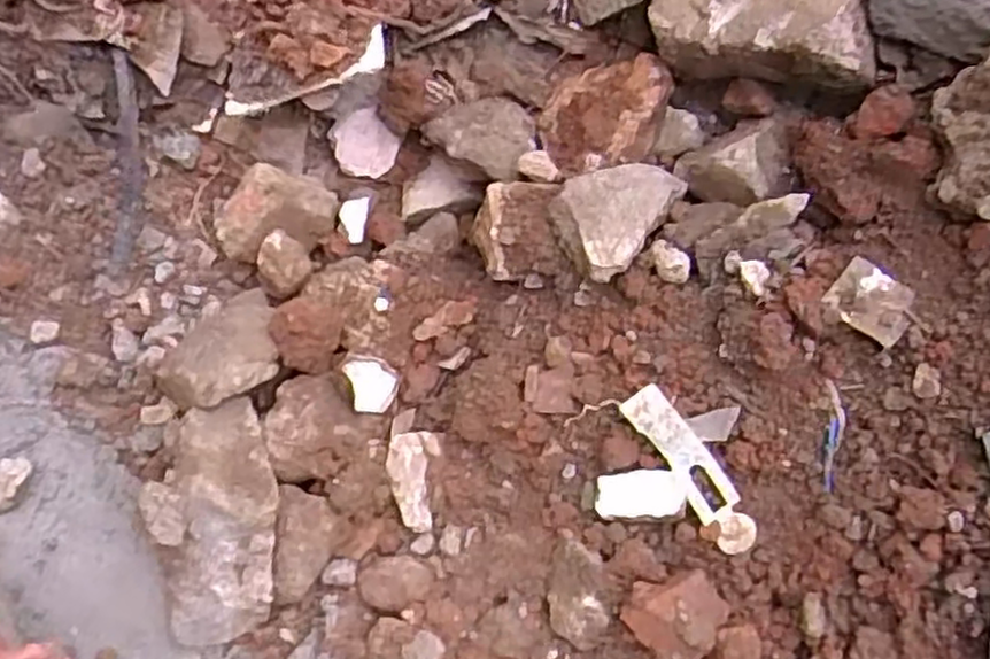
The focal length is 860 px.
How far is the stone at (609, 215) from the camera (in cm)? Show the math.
Opposite edges: (661, 168), (581, 273)
Real size ≈ 12.7 cm
Apparent size = sqrt((661 - 581)^2 + (273 - 168)^2) = 132 px
Depth = focal length * real size / apparent size = 860 * 12.7 / 132 = 82.7 cm
